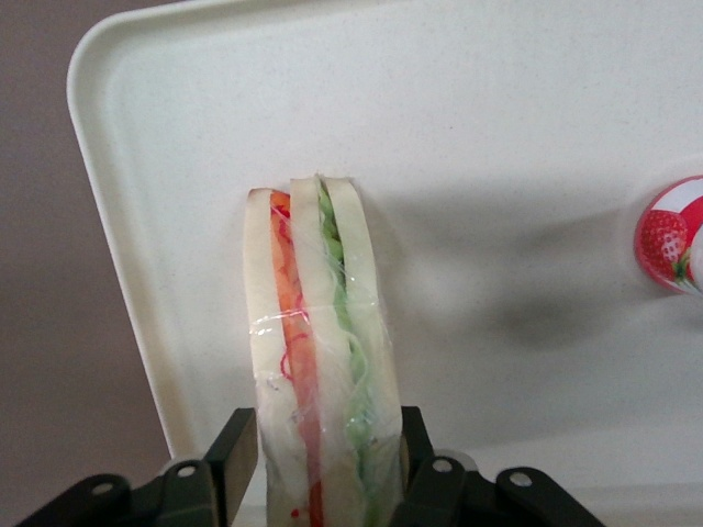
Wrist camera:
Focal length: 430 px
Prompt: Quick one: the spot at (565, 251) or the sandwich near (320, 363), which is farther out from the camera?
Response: Looks like the spot at (565, 251).

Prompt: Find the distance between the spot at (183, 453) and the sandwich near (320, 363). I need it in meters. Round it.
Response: Straight line: 0.14 m.

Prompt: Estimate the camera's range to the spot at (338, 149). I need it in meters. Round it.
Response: It's roughly 0.18 m from the lens.

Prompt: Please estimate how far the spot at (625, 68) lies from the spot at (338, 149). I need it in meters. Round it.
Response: My estimate is 0.12 m.

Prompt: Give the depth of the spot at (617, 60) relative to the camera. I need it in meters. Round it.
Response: That's 0.16 m.

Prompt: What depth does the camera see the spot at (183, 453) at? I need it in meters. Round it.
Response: About 0.22 m from the camera.

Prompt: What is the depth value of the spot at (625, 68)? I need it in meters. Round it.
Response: That's 0.16 m.

